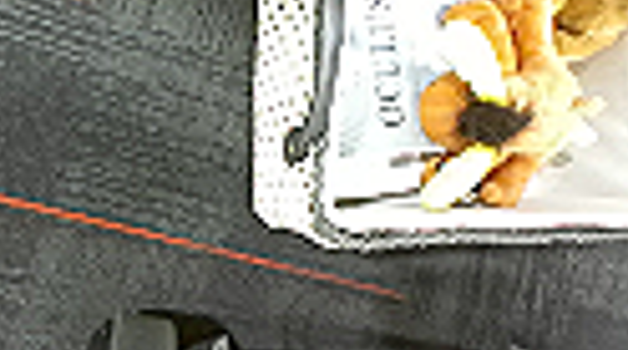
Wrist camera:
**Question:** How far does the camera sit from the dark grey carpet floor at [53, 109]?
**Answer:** Depth: 15.8in.

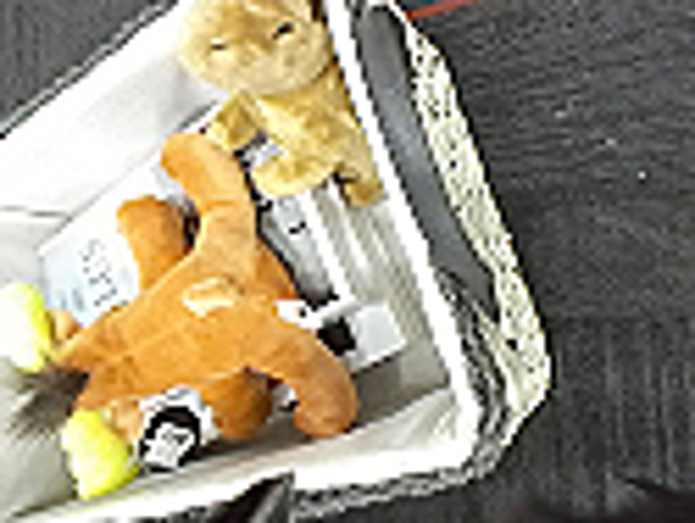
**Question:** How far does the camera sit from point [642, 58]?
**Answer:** Depth: 12.6in.

